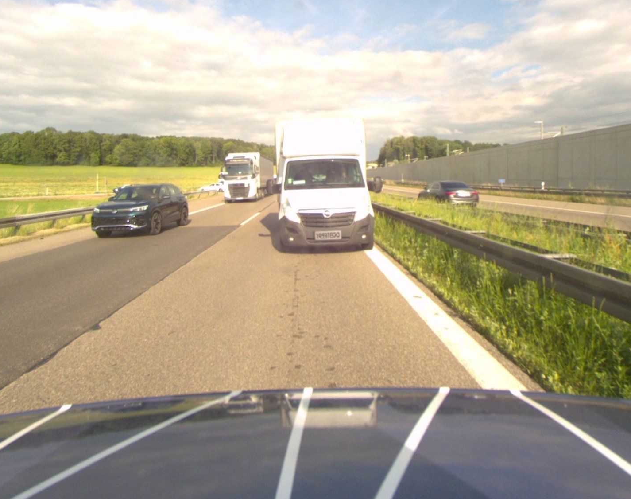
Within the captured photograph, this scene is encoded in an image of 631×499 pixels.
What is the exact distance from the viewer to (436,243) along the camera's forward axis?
7.03m

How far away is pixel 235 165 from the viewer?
98.4ft

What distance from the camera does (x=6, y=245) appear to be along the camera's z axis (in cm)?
1177

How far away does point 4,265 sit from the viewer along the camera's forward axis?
30.2 feet

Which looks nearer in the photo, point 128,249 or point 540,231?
point 540,231

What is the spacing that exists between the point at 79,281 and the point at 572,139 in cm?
4265

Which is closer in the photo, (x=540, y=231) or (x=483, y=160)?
(x=540, y=231)

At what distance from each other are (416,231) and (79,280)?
6482 millimetres

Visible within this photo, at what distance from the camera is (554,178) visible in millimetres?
40511

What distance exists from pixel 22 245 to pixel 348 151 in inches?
410

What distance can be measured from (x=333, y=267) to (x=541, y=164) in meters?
43.2

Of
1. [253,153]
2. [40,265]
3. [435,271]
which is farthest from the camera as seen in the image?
[253,153]

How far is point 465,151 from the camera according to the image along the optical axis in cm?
6208

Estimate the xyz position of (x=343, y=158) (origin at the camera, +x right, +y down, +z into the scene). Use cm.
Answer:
(67, -214, 925)

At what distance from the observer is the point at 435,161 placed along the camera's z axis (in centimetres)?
7732

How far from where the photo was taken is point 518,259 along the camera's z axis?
529 centimetres

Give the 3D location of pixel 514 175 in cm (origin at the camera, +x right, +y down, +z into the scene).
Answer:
(2401, -897, 4830)

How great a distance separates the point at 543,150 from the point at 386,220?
39.3 meters

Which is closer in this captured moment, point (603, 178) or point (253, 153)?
point (253, 153)

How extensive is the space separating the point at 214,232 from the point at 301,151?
18.7 ft

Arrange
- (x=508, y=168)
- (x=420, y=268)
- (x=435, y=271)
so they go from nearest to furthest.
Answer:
(x=435, y=271)
(x=420, y=268)
(x=508, y=168)

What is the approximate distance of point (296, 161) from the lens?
29.9 ft

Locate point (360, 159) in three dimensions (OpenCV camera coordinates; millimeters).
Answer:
(1058, -2149, 9376)
